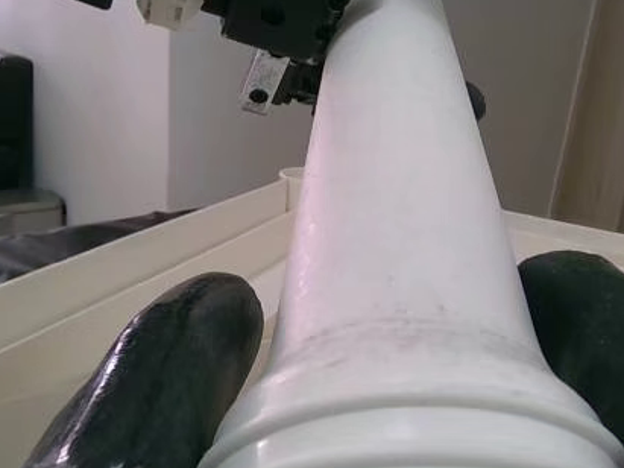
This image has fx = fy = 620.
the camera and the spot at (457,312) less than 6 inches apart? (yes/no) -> Yes
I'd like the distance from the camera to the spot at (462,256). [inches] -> Roughly 2.9 inches
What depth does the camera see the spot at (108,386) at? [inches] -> Roughly 2.6 inches
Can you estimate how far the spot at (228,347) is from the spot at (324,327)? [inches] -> Roughly 0.6 inches
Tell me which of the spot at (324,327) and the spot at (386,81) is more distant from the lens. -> The spot at (386,81)
